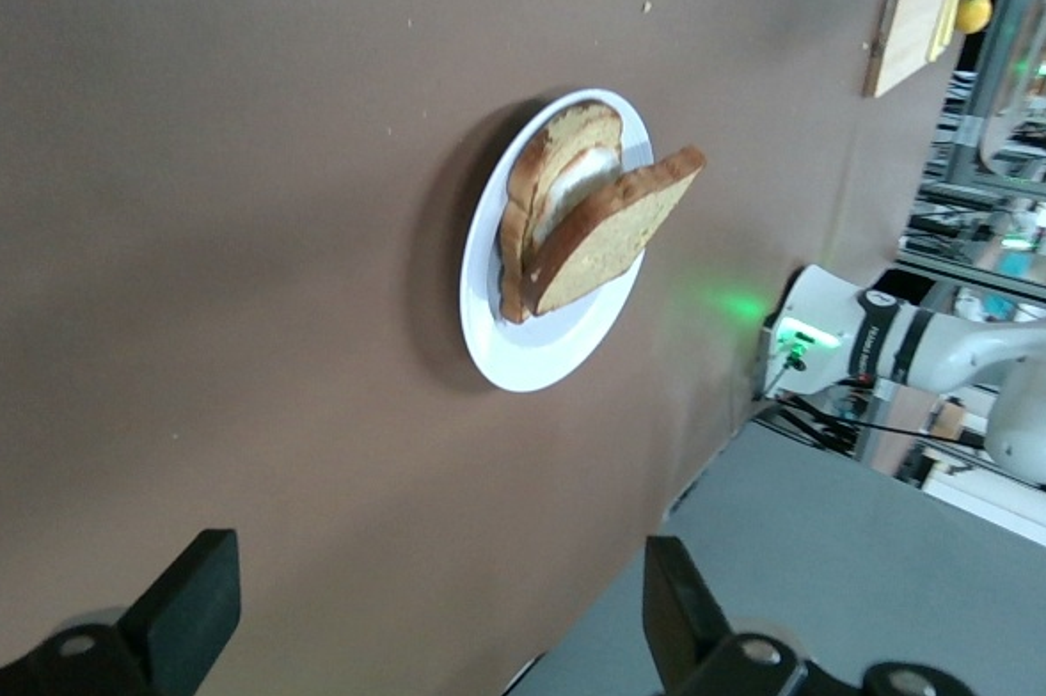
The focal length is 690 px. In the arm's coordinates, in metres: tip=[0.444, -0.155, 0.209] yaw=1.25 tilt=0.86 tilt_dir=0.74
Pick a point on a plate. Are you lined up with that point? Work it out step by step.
Plate: pixel (526, 357)
Going straight down, the gripper lands at: (110, 305)
Offset right in the image ≈ 0.260 m
Offset up in the image ≈ -0.133 m
Image right, in the arm's axes = (cos(yaw), sin(yaw)) = (cos(1.25), sin(1.25)) = (0.315, 0.949)
Image up, in the arm's axes = (-sin(yaw), cos(yaw)) = (-0.949, 0.315)
Move = offset right × image right + offset up × image up = 0.260 × (0.315, 0.949) + (-0.133) × (-0.949, 0.315) = (0.208, 0.205) m
New position = tip + move = (0.444, -0.155) + (0.208, 0.205) = (0.652, 0.050) m
Distance to move = √(0.208² + 0.205²) = 0.292 m
Lined up (within 0.02 m)? 0.292 ≥ 0.02, so no
